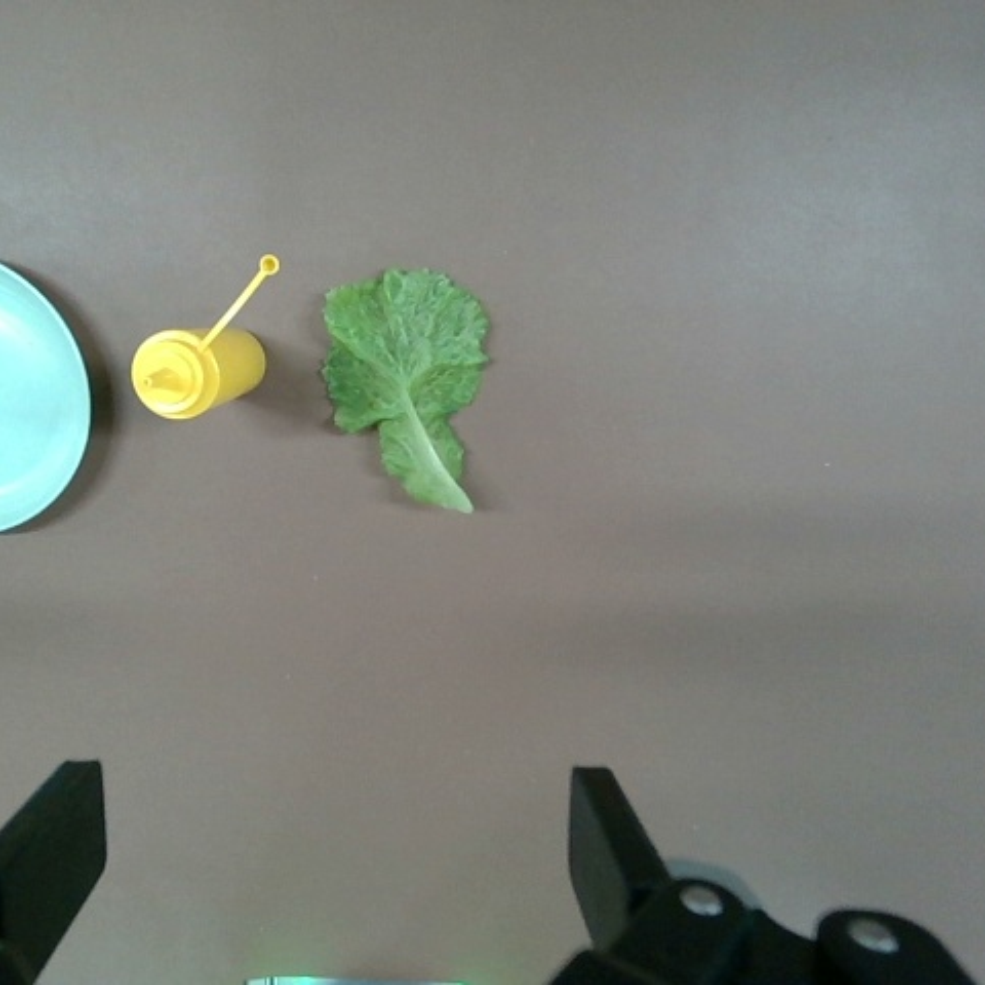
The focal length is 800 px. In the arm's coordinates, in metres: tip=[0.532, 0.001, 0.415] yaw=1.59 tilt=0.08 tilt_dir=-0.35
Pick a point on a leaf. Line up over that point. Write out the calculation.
Leaf: pixel (403, 368)
Where the gripper would land: (391, 475)
Offset right in the picture: about 0.008 m
Offset up in the picture: about 0.074 m
Picture right, in the arm's axes = (cos(yaw), sin(yaw)) = (cos(1.59), sin(1.59)) = (-0.019, 1.000)
Picture up, in the arm's axes = (-sin(yaw), cos(yaw)) = (-1.000, -0.019)
Move = offset right * picture right + offset up * picture up = 0.008 * (-0.019, 1.000) + 0.074 * (-1.000, -0.019) = (-0.074, 0.007) m
Target = tip + move = (0.532, 0.001) + (-0.074, 0.007) = (0.458, 0.008) m
Distance to move = sqrt((-0.074)^2 + 0.007^2) = 0.074 m
Already lined up (within 0.02 m)? 0.074 >= 0.02, so no
